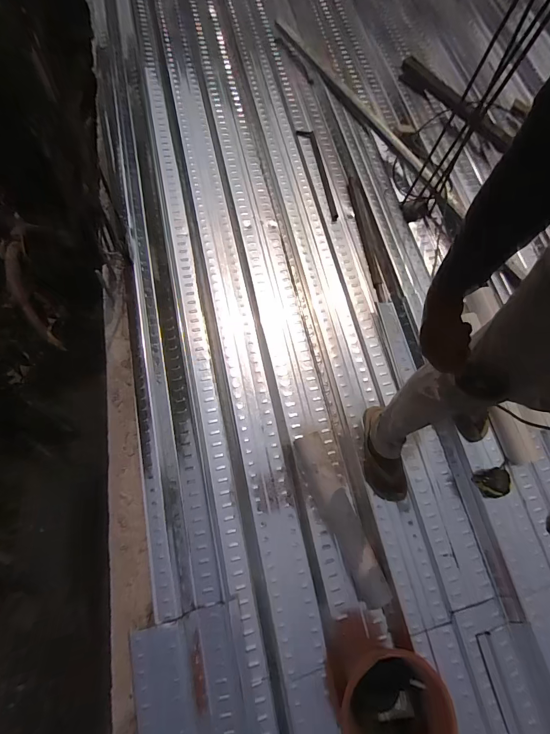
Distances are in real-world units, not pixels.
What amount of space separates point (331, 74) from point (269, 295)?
116.3cm

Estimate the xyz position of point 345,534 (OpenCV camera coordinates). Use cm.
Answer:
(18.8, 44.0, 95.0)

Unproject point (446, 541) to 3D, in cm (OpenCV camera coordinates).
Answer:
(50.2, 50.8, 103.1)

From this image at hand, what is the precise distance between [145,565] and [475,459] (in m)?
0.997

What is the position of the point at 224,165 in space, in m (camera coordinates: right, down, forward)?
(-0.191, -0.785, 1.392)

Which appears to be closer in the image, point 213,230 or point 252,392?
point 252,392

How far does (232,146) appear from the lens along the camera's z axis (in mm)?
1441

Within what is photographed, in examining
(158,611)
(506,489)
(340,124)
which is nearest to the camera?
(158,611)

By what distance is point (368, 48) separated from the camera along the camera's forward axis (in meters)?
1.631

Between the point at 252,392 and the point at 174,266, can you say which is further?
the point at 174,266

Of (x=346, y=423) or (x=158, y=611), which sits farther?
(x=346, y=423)

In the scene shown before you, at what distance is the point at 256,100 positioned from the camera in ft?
5.033

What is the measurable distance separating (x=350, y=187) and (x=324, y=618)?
147.2 cm

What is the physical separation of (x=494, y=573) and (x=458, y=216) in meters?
1.219

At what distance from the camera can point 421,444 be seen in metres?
1.113

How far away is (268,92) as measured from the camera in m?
1.534

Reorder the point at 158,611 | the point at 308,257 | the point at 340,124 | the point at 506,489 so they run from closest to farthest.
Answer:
1. the point at 158,611
2. the point at 506,489
3. the point at 308,257
4. the point at 340,124

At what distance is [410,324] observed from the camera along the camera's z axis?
1.229 meters

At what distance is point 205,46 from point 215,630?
2252 mm

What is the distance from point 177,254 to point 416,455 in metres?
1.048

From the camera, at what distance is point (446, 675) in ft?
2.934

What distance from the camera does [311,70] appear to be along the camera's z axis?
1568 millimetres

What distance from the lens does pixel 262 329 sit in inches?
45.06
